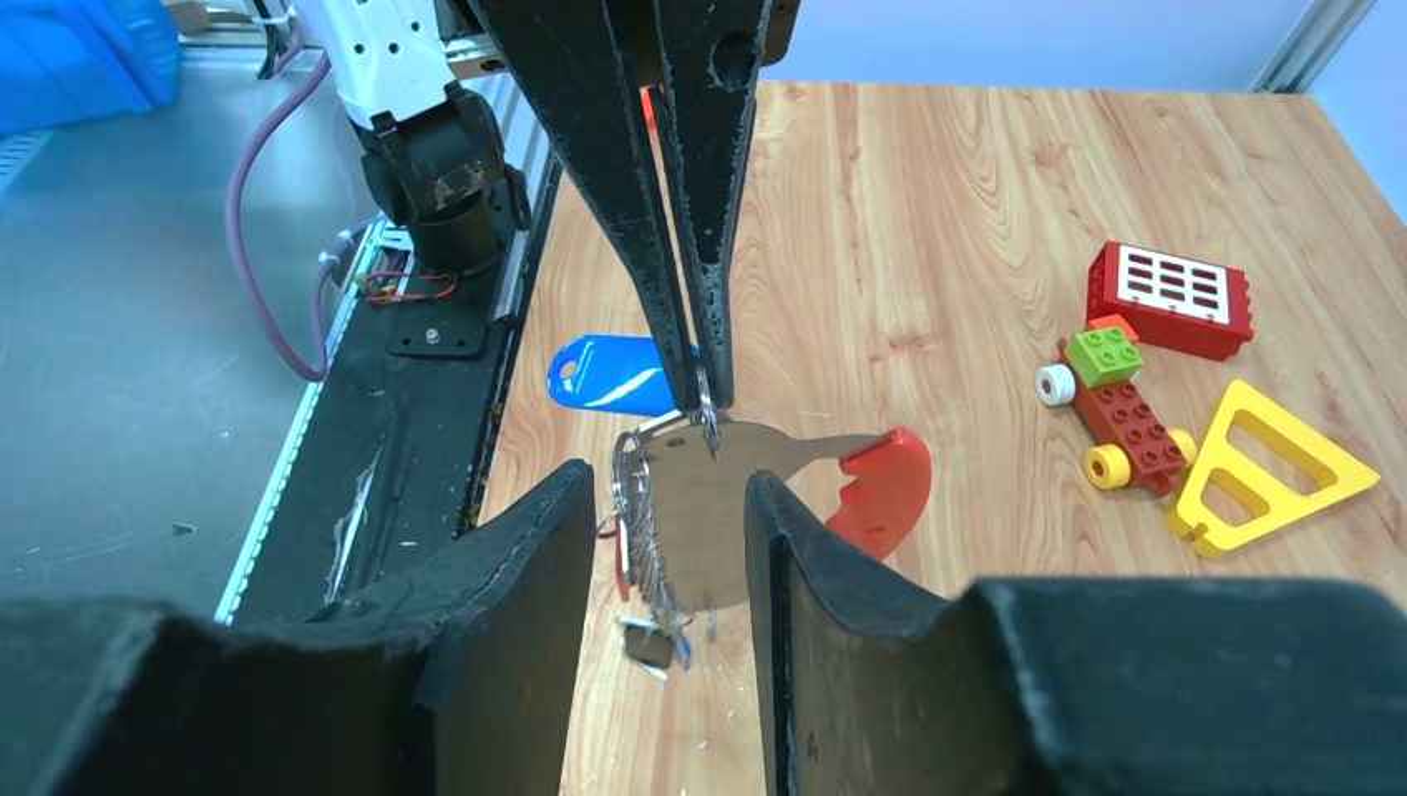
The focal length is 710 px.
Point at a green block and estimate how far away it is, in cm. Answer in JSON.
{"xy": [1100, 355], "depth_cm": 45.1}
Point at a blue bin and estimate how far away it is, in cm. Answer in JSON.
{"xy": [90, 50], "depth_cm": 62.4}
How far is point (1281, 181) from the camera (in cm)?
61.5
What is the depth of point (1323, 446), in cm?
45.1
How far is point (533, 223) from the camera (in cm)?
59.2
